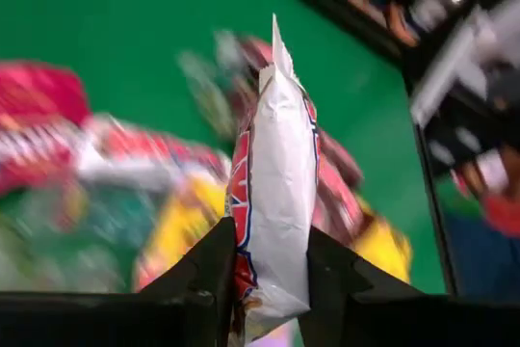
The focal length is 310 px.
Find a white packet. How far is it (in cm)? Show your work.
Position in the image: (273, 181)
Opposite edges: (231, 178), (316, 183)
Size in the image = √((316 - 231)² + (183 - 178)²) = 85 px
True size ≈ 2.4 cm
Depth = focal length × true size / size in the image = 310 × 2.4 / 85 = 8.8 cm
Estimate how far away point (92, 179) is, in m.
0.161
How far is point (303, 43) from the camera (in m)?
0.376
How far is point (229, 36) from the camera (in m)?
0.310
